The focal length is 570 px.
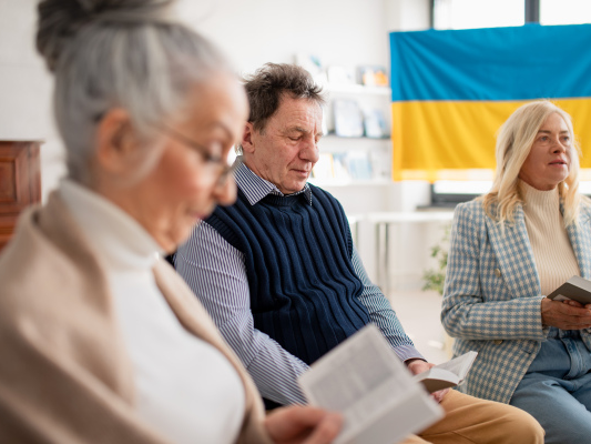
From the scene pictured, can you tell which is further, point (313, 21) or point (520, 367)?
point (313, 21)

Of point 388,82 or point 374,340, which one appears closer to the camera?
point 374,340

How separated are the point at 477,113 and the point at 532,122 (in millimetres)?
2556

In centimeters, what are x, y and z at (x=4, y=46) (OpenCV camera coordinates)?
(-219, -133, 434)

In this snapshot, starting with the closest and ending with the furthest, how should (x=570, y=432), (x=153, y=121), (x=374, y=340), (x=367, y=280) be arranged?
(x=153, y=121) < (x=374, y=340) < (x=570, y=432) < (x=367, y=280)

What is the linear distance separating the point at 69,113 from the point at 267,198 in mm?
978

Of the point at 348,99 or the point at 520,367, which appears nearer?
the point at 520,367

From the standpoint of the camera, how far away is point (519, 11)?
5232 mm

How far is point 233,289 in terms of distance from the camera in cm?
143

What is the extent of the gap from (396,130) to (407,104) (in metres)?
0.23

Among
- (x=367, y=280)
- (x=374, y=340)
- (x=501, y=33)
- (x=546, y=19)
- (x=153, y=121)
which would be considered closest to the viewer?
(x=153, y=121)

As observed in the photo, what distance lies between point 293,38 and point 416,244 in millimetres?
2420

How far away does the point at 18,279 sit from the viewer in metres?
0.62

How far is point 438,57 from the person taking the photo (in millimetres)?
4299

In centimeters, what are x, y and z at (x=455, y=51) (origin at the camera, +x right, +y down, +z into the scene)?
(122, -130, 430)

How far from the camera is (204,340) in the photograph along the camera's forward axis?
86 cm

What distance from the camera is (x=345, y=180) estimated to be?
5.54 metres

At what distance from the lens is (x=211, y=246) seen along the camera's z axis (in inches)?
57.6

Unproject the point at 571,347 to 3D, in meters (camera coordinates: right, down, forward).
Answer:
(0.87, 0.40, 1.77)

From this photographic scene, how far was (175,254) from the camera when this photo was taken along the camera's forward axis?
5.29 feet

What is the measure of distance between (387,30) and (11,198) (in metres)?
3.97

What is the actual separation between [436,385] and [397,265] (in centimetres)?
461

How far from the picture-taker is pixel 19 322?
597mm
